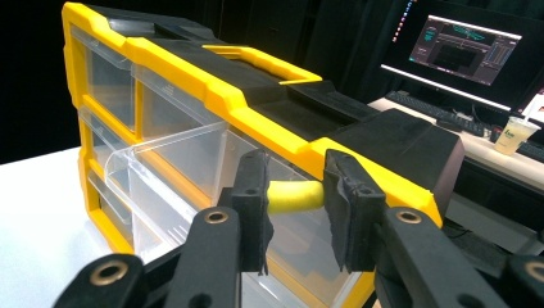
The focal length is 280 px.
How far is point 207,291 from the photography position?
0.05 metres

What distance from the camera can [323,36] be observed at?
1.49 meters

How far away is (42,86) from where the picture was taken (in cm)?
92.2

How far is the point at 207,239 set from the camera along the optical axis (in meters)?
0.06

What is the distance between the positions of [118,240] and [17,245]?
13.0cm

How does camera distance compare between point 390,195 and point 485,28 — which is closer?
point 390,195

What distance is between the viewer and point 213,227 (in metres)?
0.07

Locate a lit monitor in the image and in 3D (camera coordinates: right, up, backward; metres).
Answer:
(468,54), at (0.892, 0.449, -1.250)

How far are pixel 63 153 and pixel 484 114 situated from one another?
1645 millimetres

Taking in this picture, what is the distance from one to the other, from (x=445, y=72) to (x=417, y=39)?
0.21 m

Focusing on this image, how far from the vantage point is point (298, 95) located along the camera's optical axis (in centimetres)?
22.0

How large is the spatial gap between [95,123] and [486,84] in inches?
59.25

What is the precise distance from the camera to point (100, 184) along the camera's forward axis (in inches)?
14.77

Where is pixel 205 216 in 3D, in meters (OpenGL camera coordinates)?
(-0.016, -0.015, -0.069)

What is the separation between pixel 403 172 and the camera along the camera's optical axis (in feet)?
0.47

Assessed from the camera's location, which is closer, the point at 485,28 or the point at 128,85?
the point at 128,85

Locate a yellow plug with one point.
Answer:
[293,195]

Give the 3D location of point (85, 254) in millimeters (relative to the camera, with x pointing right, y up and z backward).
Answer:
(-263, -143, -391)

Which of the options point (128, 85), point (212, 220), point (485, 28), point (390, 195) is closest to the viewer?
point (212, 220)
